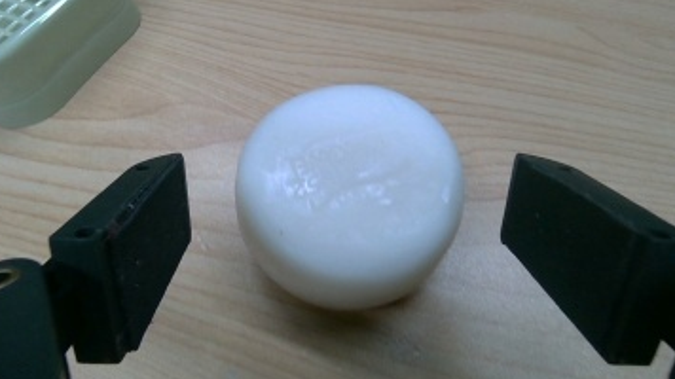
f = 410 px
(1) If I'm looking through this camera, how far away is the white soap bar (millimeters)?
Solution: 109 millimetres
(2) How far should the jaws open to grab the white soap bar (millimeters)?
Solution: 60 millimetres
